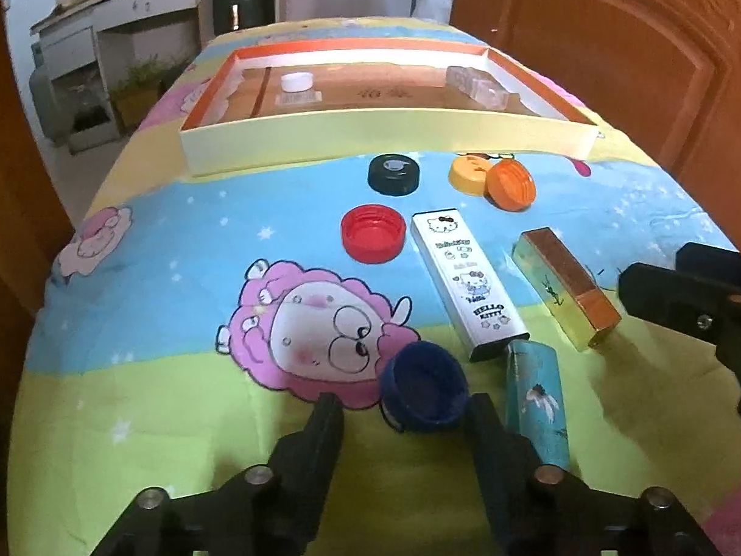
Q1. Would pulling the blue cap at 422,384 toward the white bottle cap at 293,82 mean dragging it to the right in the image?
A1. no

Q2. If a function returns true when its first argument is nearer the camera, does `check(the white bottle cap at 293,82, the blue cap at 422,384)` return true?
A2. no

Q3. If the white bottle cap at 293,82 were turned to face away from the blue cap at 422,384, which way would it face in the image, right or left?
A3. left

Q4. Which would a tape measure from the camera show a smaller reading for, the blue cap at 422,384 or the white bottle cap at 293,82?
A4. the blue cap

